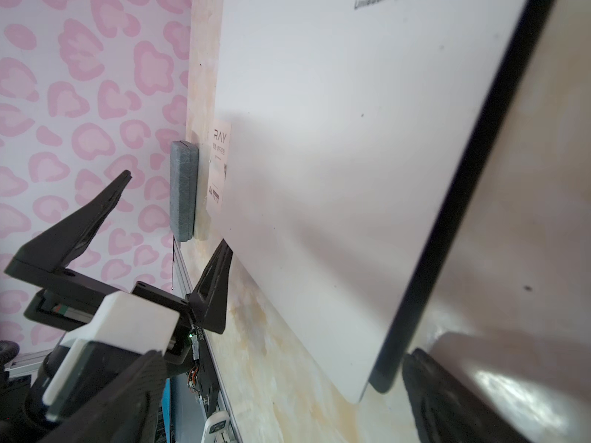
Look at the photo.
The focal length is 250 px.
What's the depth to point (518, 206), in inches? About 3 in.
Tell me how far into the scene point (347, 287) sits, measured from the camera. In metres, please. About 0.12 m.
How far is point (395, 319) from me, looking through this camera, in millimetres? About 109 mm.
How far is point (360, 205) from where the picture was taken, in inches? About 4 in.
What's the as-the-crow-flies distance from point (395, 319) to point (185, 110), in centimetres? About 60 cm.
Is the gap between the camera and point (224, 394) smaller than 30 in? Yes.
